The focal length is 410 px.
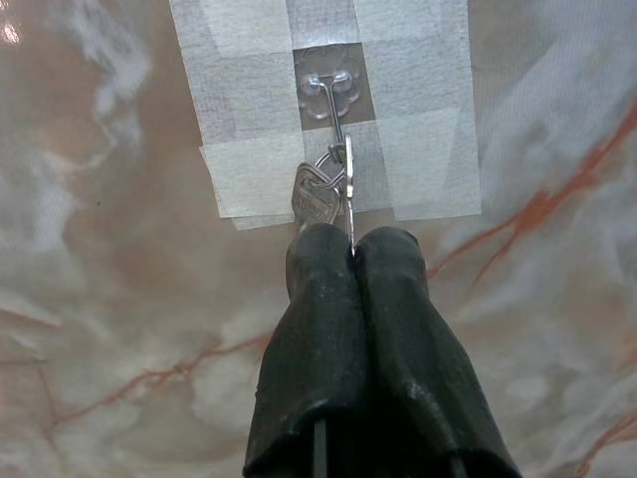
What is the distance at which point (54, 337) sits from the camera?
17.1cm

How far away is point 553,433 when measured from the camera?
24.0cm

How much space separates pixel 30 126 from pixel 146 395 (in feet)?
0.433

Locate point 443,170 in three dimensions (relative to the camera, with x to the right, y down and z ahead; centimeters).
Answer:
(4.5, -2.5, 14.5)

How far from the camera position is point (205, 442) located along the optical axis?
8.58 inches

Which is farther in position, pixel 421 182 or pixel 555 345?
pixel 555 345

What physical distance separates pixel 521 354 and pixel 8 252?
230mm

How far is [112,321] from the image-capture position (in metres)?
0.169

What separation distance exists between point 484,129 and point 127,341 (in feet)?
0.554

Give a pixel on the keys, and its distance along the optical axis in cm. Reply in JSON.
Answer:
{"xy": [316, 196], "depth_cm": 14.5}

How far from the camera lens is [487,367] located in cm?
20.3

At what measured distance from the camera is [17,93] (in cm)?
12.2

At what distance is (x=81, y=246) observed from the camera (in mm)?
150

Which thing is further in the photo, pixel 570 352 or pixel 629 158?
pixel 570 352

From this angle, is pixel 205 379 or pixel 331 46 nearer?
pixel 331 46

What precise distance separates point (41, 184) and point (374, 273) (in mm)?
124

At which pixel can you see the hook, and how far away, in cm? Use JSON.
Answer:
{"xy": [333, 103], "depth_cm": 13.0}

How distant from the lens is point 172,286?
16.3cm

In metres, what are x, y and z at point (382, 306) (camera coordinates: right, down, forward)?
(0.011, 0.011, 0.068)
